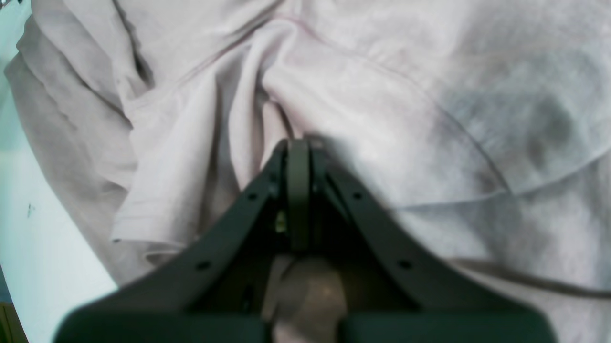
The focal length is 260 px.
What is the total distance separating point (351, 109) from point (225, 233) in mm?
81

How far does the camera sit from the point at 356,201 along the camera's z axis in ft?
0.264

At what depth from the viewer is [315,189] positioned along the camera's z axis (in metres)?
0.095

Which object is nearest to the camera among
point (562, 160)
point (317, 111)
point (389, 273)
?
point (389, 273)

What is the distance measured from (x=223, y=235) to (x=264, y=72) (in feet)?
0.328

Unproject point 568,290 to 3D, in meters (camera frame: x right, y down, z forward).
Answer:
(0.088, 0.040, 0.086)

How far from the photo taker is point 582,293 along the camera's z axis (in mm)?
85

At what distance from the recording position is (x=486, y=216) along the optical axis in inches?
3.79

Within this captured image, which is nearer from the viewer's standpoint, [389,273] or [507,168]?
[389,273]

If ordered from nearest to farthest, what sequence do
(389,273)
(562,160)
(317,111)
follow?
(389,273), (562,160), (317,111)

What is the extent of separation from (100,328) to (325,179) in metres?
0.072

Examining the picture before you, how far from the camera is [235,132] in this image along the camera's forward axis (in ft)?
0.430

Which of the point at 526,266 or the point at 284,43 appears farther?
the point at 284,43

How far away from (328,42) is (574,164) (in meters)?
0.109

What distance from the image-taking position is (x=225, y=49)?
15.1cm

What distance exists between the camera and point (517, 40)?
0.315 feet

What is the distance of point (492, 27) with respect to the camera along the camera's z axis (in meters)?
0.100

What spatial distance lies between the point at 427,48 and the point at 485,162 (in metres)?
0.053

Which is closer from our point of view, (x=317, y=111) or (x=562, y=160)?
(x=562, y=160)

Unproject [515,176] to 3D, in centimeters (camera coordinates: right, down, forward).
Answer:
(7.4, 0.1, 9.2)

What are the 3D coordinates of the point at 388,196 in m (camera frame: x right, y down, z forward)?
(0.034, 0.010, 0.107)

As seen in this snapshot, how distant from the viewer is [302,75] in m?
0.132
